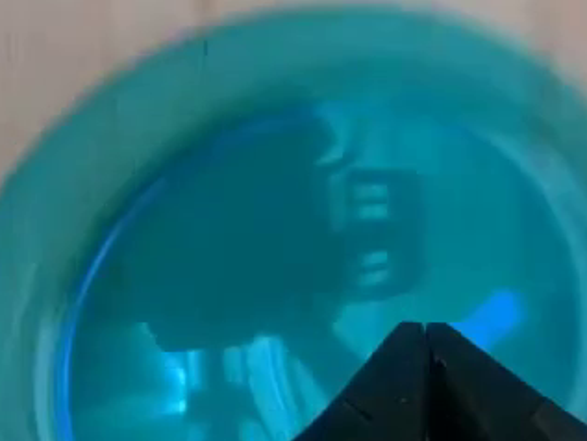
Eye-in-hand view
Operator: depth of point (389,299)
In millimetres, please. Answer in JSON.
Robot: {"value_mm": 150}
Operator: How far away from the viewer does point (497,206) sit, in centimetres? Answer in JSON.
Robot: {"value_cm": 15.3}
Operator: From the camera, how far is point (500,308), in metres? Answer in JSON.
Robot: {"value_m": 0.157}
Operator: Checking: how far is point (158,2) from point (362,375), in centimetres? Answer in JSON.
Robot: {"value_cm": 9.0}
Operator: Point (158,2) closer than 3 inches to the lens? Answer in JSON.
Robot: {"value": false}
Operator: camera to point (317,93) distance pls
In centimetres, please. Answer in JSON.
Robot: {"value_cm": 14.0}
